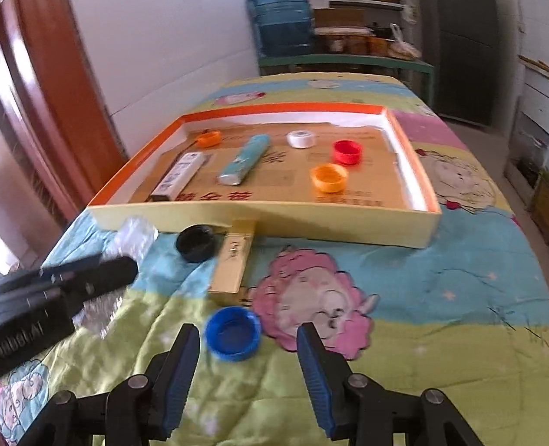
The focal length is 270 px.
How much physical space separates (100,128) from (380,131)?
39.6cm

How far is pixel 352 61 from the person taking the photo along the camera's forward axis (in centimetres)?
100.5

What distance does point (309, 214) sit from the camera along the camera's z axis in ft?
0.577

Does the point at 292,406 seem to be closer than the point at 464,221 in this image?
Yes

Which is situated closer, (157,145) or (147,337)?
(147,337)

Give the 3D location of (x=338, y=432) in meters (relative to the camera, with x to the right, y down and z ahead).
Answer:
(0.019, 0.056, 0.055)

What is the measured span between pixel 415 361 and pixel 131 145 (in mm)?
475

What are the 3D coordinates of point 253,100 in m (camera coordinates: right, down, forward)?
(-0.037, -0.249, 0.498)

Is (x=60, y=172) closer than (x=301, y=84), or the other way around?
(x=60, y=172)

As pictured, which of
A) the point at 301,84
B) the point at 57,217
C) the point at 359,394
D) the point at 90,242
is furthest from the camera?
the point at 301,84

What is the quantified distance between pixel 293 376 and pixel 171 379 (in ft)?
0.242

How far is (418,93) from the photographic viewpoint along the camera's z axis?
1967mm

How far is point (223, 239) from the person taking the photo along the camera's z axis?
20.0cm

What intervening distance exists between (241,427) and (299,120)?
0.355 m

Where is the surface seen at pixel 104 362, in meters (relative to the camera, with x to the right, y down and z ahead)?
(-0.110, 0.088, 0.130)

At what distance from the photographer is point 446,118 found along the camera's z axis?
5.939 feet

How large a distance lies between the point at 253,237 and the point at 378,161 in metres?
0.165

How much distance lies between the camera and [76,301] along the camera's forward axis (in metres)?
0.091

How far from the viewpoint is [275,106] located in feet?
1.143

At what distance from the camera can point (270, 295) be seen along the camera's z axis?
6.32 inches

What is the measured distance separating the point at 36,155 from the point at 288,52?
112.1cm

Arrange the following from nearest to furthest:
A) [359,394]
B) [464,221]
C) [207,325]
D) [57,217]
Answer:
[359,394] → [207,325] → [464,221] → [57,217]

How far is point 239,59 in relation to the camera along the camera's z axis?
33.86 inches
